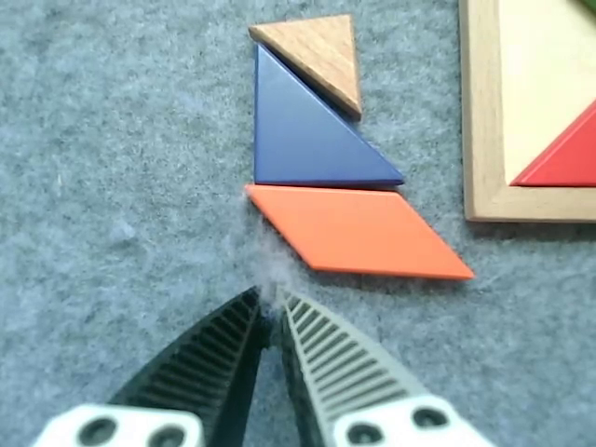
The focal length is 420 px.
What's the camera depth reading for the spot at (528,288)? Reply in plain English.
The spot at (528,288) sits about 130 mm away.

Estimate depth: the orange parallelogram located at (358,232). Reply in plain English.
125 mm, roughly.

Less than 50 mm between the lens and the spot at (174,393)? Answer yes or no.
No.

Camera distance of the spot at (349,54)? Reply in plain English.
Estimated at 132 mm.

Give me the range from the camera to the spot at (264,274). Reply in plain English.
The camera is 134 mm from the spot at (264,274).

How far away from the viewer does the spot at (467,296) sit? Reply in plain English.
131 mm from the camera.

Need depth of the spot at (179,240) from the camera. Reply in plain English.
I'd say 137 mm.

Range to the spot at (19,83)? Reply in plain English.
148 mm or so.

